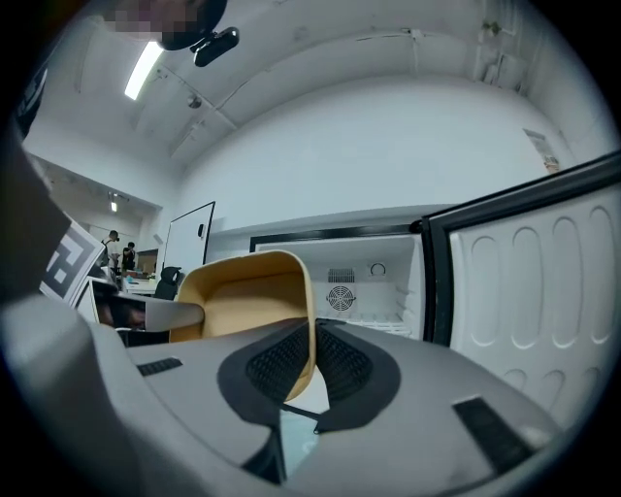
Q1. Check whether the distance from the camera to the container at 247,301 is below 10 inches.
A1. Yep

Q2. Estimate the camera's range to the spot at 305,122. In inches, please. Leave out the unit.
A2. 44.1

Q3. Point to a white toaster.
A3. White toaster not found

